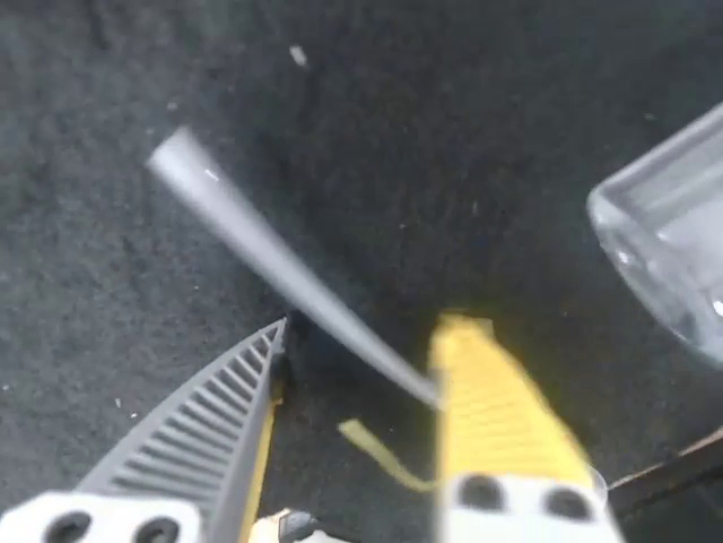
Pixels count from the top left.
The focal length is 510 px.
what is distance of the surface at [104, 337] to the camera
125 mm
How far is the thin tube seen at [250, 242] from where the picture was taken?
116 mm
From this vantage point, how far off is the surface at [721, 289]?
126 mm
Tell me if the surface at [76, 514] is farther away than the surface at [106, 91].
no
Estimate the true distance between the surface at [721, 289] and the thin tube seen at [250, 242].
114 mm
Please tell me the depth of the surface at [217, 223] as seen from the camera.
114 mm
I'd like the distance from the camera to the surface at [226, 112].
112 mm
